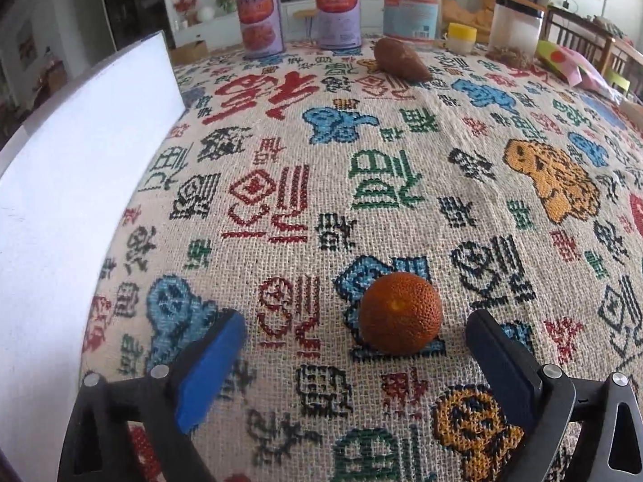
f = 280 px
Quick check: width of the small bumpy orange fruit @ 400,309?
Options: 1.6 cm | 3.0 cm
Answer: 3.0 cm
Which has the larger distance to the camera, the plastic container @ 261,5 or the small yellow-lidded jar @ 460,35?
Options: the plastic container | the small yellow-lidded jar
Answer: the small yellow-lidded jar
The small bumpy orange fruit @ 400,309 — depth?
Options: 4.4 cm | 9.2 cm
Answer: 9.2 cm
